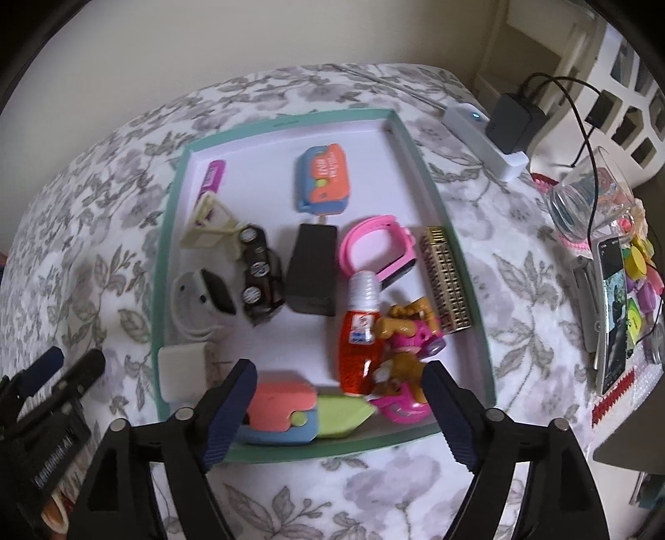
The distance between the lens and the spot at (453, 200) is 214 millimetres.
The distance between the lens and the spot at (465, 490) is 136 millimetres.
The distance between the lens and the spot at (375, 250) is 194 millimetres.
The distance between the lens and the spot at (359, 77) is 290 millimetres.
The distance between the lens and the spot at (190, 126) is 263 millimetres.
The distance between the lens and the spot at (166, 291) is 173 millimetres.
